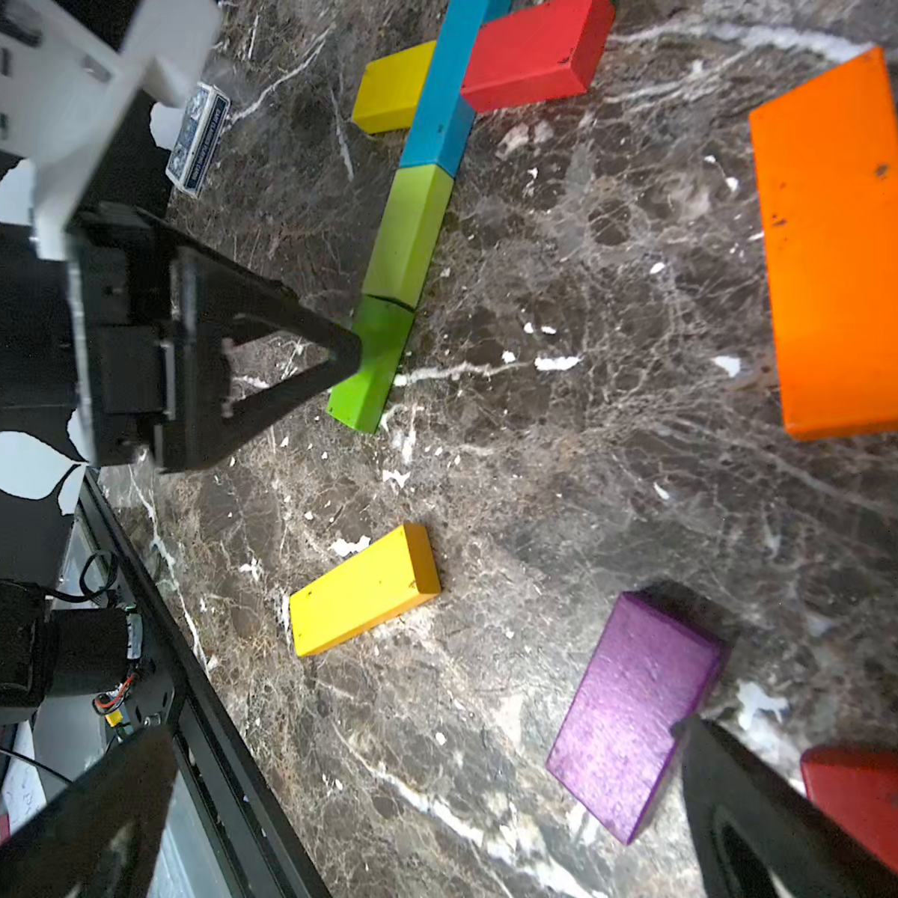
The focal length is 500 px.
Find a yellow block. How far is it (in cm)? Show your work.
Pixel: (387, 581)
Opposite edges: (345, 561), (378, 623)
Apparent size = sqrt((378 - 345)**2 + (623 - 561)**2) = 70 px
Physical size ~ 3.2 cm
Distance = focal length * physical size / apparent size = 500 * 3.2 / 70 = 22.9 cm
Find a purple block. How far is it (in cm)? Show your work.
Pixel: (656, 662)
Opposite edges: (583, 804), (675, 620)
Apparent size = sqrt((675 - 583)**2 + (804 - 620)**2) = 206 px
Physical size ~ 5.8 cm
Distance = focal length * physical size / apparent size = 500 * 5.8 / 206 = 14.1 cm
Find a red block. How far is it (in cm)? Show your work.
Pixel: (541, 48)
Opposite edges: (469, 66), (605, 39)
Apparent size = sqrt((605 - 469)**2 + (66 - 39)**2) = 139 px
Physical size ~ 6.0 cm
Distance = focal length * physical size / apparent size = 500 * 6.0 / 139 = 21.6 cm
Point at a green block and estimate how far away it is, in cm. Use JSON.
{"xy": [421, 188], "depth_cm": 24.0}
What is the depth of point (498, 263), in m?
0.219
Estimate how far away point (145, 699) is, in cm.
38.8
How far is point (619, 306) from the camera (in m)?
0.178
